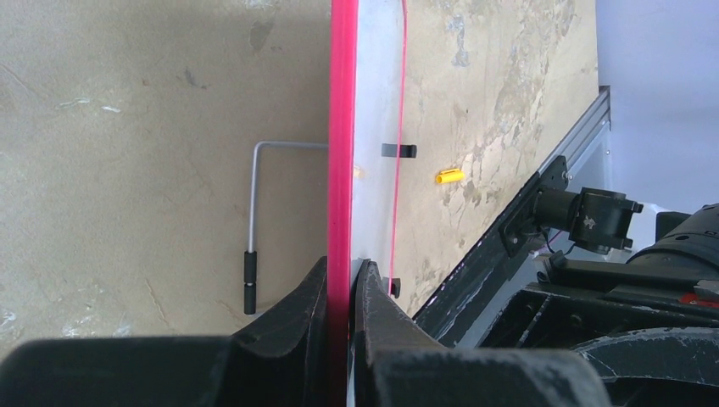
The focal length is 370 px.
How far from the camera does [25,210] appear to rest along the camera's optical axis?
0.701 feet

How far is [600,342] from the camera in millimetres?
152

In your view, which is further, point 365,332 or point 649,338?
point 649,338

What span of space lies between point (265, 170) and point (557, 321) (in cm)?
23.4

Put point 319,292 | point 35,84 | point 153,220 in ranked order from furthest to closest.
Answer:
point 153,220 → point 35,84 → point 319,292

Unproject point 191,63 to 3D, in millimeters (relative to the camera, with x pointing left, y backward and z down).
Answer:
(121, -251, -100)

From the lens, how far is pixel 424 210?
1.447ft

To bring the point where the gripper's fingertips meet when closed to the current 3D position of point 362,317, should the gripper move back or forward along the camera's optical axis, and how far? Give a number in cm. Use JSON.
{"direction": "back", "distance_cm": 6.1}

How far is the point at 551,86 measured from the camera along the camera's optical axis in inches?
22.42

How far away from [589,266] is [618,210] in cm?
36.9

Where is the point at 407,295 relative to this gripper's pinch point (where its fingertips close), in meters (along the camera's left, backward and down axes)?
(-0.061, -0.308, 0.087)

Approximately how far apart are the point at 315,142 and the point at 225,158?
8.1 cm

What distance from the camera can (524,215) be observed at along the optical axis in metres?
0.59

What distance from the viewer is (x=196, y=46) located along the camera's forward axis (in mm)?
250

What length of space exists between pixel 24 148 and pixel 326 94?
20.9 cm

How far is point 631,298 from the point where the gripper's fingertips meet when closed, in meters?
0.12

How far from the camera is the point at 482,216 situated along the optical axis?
1.726ft

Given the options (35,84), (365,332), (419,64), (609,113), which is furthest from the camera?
(609,113)

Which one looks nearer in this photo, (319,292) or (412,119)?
(319,292)

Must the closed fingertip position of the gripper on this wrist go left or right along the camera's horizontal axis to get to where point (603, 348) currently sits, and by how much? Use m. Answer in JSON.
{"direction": "right", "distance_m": 0.108}

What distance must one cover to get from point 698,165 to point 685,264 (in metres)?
0.69

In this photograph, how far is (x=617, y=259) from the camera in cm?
48.5

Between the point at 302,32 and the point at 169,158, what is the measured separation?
145 mm

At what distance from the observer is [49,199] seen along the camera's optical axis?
0.720ft

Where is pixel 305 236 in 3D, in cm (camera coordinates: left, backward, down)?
(5.6, -34.0, 2.7)

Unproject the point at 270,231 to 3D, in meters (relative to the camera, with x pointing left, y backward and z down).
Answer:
(0.082, -0.318, 0.022)

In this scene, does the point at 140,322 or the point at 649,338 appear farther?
the point at 140,322
